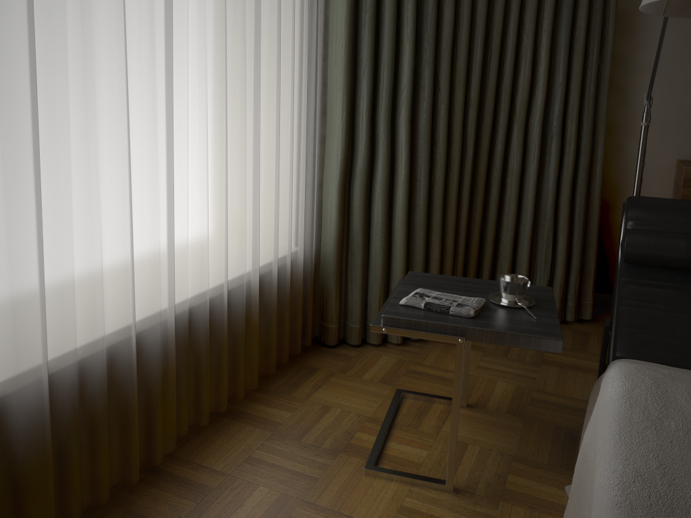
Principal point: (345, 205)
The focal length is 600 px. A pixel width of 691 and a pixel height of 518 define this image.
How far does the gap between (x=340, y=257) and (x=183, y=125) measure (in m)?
1.14

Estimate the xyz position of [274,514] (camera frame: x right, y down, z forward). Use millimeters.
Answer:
(-197, 867, 1668)

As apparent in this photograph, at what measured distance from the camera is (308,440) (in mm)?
2035

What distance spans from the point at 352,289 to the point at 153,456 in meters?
1.20

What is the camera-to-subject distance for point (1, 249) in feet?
4.27

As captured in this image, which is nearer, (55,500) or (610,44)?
(55,500)

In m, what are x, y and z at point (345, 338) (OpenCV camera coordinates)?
(0.00, 0.63, 2.81)

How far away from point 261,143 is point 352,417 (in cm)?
107

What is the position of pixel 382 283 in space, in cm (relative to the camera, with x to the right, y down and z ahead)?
(17, 36, 275)

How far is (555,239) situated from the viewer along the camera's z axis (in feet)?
10.3

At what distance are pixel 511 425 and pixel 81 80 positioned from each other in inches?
71.7

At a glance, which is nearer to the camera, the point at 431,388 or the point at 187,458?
the point at 187,458

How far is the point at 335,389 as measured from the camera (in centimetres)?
239

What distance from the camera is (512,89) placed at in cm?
296

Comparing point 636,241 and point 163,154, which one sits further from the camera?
point 636,241

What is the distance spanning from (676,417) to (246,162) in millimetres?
1480

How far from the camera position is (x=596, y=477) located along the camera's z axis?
127 centimetres

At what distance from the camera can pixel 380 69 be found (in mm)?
2600

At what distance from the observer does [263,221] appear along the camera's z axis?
2.30 meters

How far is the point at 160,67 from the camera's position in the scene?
1663mm

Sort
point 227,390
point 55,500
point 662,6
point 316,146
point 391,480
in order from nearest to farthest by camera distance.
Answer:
point 55,500 → point 662,6 → point 391,480 → point 227,390 → point 316,146

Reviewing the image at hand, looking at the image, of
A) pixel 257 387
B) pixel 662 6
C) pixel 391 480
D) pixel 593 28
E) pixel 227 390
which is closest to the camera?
pixel 662 6

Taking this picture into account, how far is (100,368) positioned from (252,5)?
49.3 inches
